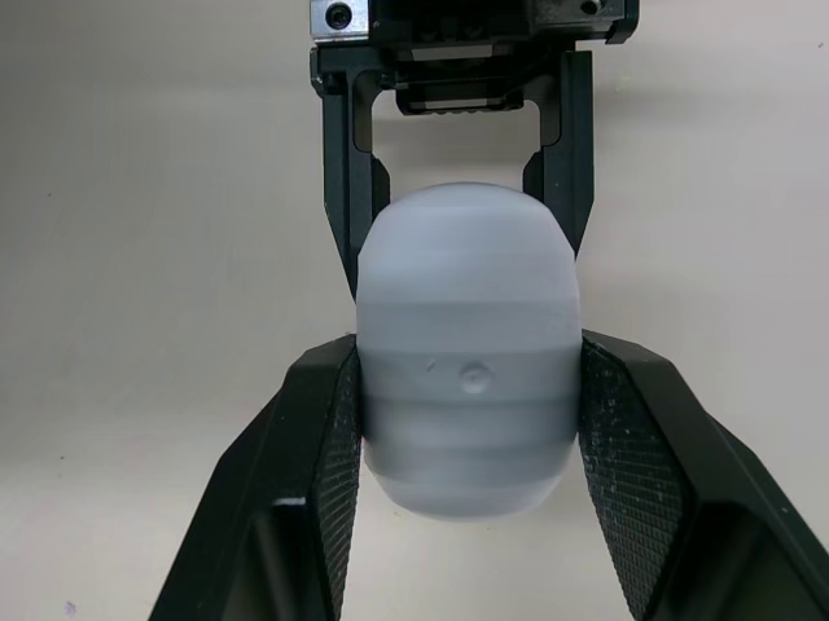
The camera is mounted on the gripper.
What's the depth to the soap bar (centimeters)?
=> The soap bar sits about 8.4 centimeters away.
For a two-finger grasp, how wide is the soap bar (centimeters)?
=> That'd be about 3.9 centimeters.
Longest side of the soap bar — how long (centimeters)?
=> It measures roughly 6.1 centimeters.
